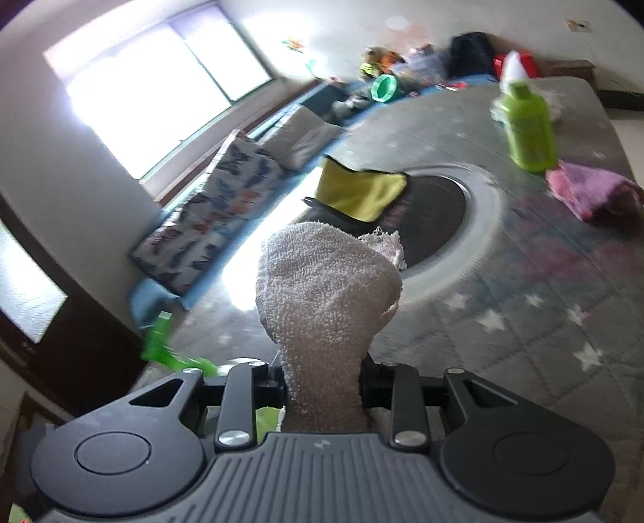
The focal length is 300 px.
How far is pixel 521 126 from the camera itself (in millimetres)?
268

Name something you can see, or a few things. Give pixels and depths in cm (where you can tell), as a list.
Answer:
- pale pink towel [326,298]: 11.4 cm
- purple-pink cloth [592,193]
- green bottle [527,129]: 26.5 cm
- yellow-and-black cloth [358,189]: 46.6 cm
- quilted grey table [543,306]: 19.7 cm
- round dark inset [435,209]: 35.0 cm

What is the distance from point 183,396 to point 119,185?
2042mm

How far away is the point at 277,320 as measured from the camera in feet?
0.36

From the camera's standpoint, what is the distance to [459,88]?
23.31 inches

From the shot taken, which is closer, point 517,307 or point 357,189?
point 517,307

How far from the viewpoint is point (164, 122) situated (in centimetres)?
222.8

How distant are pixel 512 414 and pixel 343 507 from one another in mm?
47

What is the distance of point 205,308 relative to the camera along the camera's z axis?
0.47 meters

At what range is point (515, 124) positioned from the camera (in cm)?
27.4

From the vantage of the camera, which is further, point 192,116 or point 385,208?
point 192,116

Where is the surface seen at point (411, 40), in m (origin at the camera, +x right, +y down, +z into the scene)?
(0.708, -1.898, 1.736)

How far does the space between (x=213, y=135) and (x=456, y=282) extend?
2.67 m

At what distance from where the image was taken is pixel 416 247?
0.33 metres

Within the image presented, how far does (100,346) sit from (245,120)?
2305 millimetres

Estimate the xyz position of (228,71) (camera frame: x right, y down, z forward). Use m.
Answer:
(-0.986, -2.193, 2.484)

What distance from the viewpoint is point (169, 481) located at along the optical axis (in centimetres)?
4.0

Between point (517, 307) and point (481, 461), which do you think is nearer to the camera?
point (481, 461)
